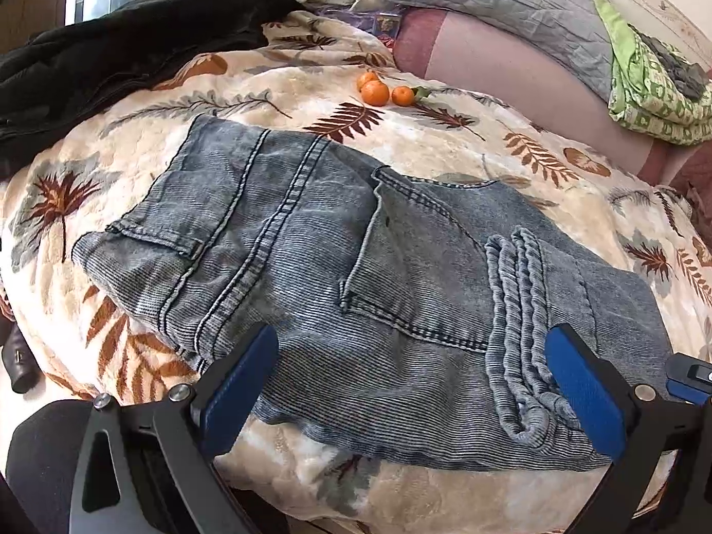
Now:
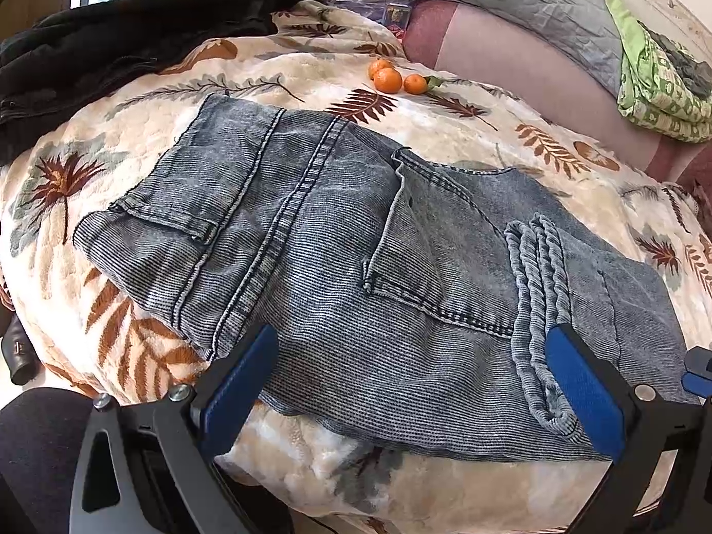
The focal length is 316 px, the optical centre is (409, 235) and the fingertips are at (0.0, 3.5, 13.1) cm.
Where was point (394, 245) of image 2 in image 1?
[369, 266]
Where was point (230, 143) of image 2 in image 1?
[216, 167]
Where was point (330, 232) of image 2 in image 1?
[309, 253]
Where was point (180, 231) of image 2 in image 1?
[169, 247]
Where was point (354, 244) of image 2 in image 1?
[331, 265]
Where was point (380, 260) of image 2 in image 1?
[356, 280]
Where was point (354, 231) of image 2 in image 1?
[332, 253]
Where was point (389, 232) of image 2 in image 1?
[365, 253]
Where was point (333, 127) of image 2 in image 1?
[315, 147]
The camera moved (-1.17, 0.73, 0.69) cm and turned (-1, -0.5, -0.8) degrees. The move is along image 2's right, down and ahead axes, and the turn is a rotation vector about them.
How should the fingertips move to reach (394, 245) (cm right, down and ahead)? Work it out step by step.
Match in image 1: (369, 266)
Lens distortion: small
Without the rotation = (369, 266) rotated by (1, 0.5, 0.8) degrees = (371, 260)
Disparity in x = 371 − 394 = -23 px
Pixels from centre = 371 − 409 = -38 px
Depth = (focal length × move right − pixels from centre × move ahead) ÷ disparity = (316 × (-1.17) − (-38) × 0.69) ÷ (-23) = (-369.72 − (-26.22)) ÷ (-23) = -343.5 ÷ (-23) = 14.9 cm
Right of the camera = (x − centre x) × depth ÷ focal length = (394 − 409) × 14.9 ÷ 316 = -0.7 cm
Down from the camera = (y − centre y) × depth ÷ focal length = (245 − 235) × 14.9 ÷ 316 = 0.5 cm
From the fingertips = (right, down, depth) − fingertips = (-0.7, 0.5, 14.9) − (0.0, 3.5, 13.1) = (-0.7, -3.0, 1.8) cm
Between the fingers? no
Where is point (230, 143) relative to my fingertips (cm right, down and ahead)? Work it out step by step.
Match in image 1: (216, 167)
Lens distortion: too large to triangulate
Depth by eye ≈ 16.5 cm
Right of the camera ≈ -11.0 cm
Down from the camera ≈ -5.6 cm
From the fingertips = (right, down, depth) − fingertips = (-11.0, -5.6, 16.5) − (0.0, 3.5, 13.1) = (-11.0, -9.1, 3.4) cm
Between the fingers? no
